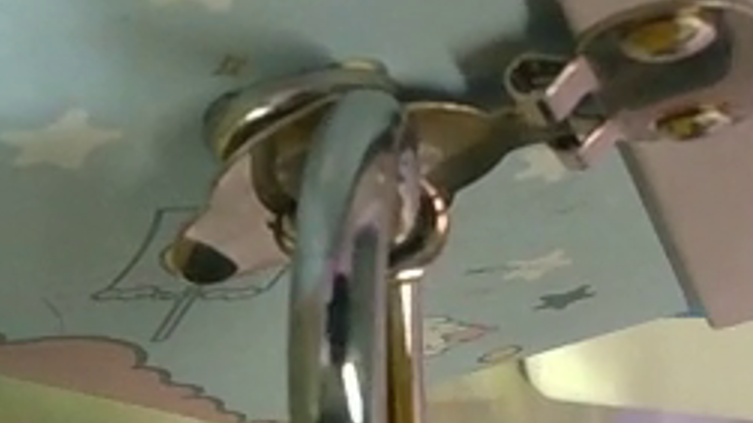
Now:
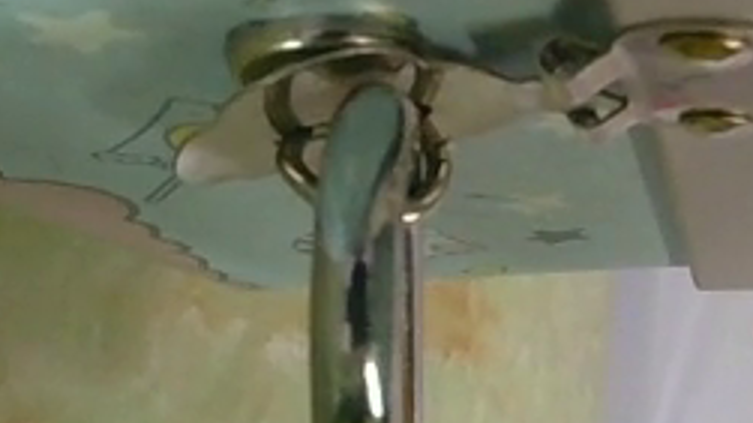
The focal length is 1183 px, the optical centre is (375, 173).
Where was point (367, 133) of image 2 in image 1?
moved
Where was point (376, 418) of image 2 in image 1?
moved
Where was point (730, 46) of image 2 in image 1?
moved
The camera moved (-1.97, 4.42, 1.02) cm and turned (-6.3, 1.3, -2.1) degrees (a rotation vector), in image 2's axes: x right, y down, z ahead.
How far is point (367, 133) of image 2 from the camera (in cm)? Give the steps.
Match in image 1: it moved, so can't triangulate
Depth ≈ 7.1 cm
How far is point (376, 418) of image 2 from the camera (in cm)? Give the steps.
Match in image 1: it moved, so can't triangulate
Depth ≈ 7.4 cm
